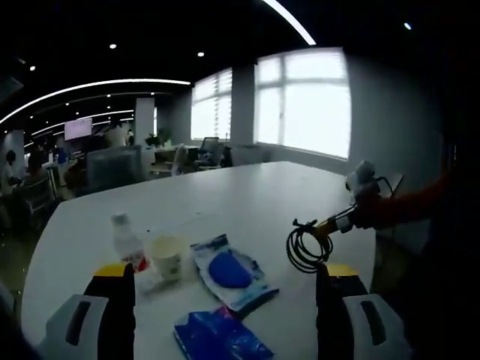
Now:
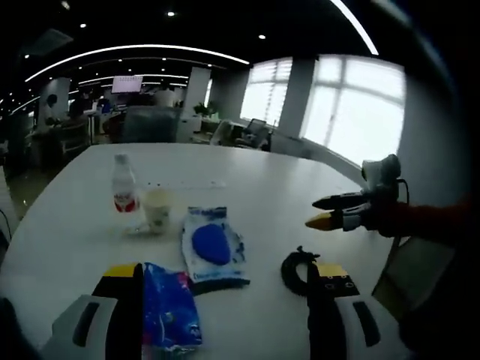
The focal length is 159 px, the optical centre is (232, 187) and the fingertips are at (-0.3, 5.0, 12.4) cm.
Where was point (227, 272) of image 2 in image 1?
[257, 290]
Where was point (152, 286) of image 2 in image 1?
[207, 330]
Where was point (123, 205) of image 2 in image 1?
[136, 266]
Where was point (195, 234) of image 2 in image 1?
[210, 268]
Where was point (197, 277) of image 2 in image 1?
[235, 306]
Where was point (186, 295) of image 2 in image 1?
[236, 324]
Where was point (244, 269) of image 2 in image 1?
[268, 281]
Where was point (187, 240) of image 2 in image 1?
[207, 276]
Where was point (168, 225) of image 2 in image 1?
[181, 269]
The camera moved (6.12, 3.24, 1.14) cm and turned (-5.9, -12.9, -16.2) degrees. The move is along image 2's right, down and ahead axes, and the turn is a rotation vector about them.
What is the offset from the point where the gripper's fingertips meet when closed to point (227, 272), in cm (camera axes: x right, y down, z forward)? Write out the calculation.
In image 1: (257, 290)
Lens distortion: large, but it mostly cancels out here
Corrected for the turn = (257, 290) rotated by (5.9, 12.9, 16.2) degrees = (265, 279)
Disparity in x = 265 - 227 = 38 px
Pixels from centre = 265 - 232 = 33 px
Depth = (focal length * move right - pixels from centre * move ahead) / disparity = (159 * 6.12 - 33 * 1.14) / 38 = (973.08 - 37.62) / 38 = 935.46 / 38 = 24.6 cm
Right of the camera: about -0.9 cm
Down from the camera: about 14.6 cm
From the fingertips = (right, down, depth) - fingertips = (-0.9, 14.6, 24.6) - (-0.3, 5.0, 12.4) = (-0.6, 9.6, 12.2) cm
Is that point where the fingertips would close? no
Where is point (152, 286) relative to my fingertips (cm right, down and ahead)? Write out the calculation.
In image 1: (207, 330)
Lens distortion: large, but it mostly cancels out here
Corrected for the turn = (207, 330) rotated by (5.9, 12.9, 16.2) degrees = (211, 293)
Disparity in x = 211 - 152 = 59 px
Pixels from centre = 211 - 232 = -21 px
Depth = (focal length * move right - pixels from centre * move ahead) / disparity = (159 * 6.12 - (-21) * 1.14) / 59 = (973.08 - (-23.94)) / 59 = 997.02 / 59 = 16.9 cm
Right of the camera: about -11.2 cm
Down from the camera: about 13.8 cm
From the fingertips = (right, down, depth) - fingertips = (-11.2, 13.8, 16.9) - (-0.3, 5.0, 12.4) = (-10.9, 8.8, 4.5) cm
Is that point where the fingertips would close? no
